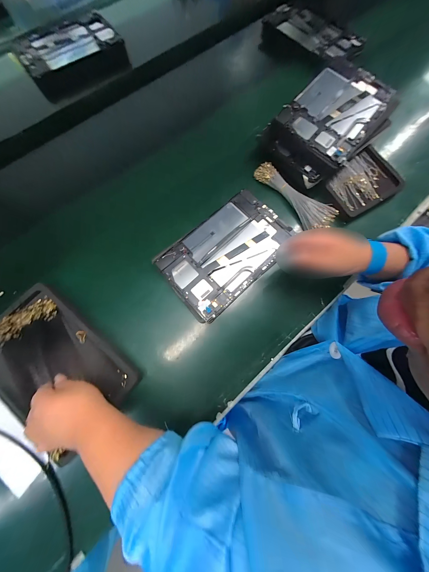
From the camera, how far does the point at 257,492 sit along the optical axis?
150 mm

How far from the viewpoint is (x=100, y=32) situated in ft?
1.593

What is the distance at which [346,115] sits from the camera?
0.363 meters

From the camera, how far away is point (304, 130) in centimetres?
35.0

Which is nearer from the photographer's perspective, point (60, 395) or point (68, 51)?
point (60, 395)

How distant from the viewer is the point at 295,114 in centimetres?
35.1

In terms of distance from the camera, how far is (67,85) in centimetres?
47.9

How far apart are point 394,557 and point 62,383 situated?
0.361 metres

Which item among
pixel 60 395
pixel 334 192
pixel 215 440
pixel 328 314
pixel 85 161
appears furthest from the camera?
pixel 85 161

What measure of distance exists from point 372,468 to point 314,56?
81.1 centimetres

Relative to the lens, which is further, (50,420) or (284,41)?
(284,41)

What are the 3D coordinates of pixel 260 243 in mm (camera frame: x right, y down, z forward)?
(89, -82, 367)

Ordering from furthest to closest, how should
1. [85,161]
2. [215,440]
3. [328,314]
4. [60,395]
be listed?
[85,161] > [328,314] > [60,395] > [215,440]

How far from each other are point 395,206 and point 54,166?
78.0cm

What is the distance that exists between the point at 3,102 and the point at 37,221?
32.3 centimetres

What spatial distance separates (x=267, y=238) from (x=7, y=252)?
653 mm

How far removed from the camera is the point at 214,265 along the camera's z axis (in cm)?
34.9

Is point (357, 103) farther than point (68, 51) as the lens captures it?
No

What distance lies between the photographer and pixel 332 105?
366mm

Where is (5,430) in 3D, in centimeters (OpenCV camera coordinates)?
(-30.8, 21.3, 28.0)

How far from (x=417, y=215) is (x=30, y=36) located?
1.023 m

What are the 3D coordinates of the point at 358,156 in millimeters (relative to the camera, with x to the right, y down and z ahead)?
(309, -277, 407)

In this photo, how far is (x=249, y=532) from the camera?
13.4 centimetres
